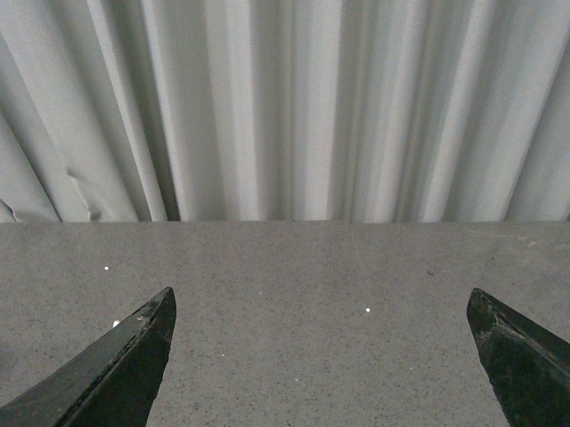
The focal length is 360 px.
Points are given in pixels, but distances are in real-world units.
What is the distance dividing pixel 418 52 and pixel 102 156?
1.782 feet

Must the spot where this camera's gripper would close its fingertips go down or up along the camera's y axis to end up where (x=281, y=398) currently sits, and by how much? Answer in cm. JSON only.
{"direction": "down", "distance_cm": 16.8}

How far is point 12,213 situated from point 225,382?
0.567 m

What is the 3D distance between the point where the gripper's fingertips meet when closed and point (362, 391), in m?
0.331

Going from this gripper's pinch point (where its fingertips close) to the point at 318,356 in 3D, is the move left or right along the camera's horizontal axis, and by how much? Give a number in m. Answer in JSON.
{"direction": "right", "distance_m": 0.031}

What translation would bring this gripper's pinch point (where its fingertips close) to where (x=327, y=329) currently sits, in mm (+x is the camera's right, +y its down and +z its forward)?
(46, 120, 351)

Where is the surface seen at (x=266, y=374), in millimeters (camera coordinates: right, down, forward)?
(-21, 177, 396)

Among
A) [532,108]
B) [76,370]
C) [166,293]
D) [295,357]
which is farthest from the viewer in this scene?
[532,108]

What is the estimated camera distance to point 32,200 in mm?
650

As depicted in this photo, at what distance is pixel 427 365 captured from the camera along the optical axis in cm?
40.6

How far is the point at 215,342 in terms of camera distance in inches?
17.12

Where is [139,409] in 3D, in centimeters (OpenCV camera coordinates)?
(-3.3, 4.4, 8.0)

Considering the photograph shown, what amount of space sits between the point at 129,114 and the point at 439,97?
51.7 centimetres

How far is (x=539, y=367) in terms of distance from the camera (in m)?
0.073

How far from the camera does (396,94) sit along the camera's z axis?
568 millimetres

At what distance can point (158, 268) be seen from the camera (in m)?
0.562

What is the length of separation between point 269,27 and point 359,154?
0.888 feet

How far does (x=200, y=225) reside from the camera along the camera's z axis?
2.215 ft

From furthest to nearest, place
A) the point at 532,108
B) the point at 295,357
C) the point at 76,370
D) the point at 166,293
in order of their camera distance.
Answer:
the point at 532,108 > the point at 295,357 > the point at 166,293 > the point at 76,370

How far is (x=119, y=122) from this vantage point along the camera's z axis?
1.965 ft

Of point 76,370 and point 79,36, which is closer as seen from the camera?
point 76,370

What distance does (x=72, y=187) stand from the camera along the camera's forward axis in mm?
651

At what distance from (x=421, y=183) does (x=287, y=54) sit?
0.349 m

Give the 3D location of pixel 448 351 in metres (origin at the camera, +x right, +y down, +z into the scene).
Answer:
(0.195, 0.161, 0.422)

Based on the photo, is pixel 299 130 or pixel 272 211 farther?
pixel 272 211

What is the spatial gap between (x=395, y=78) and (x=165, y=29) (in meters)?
0.357

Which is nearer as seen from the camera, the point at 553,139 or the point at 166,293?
the point at 166,293
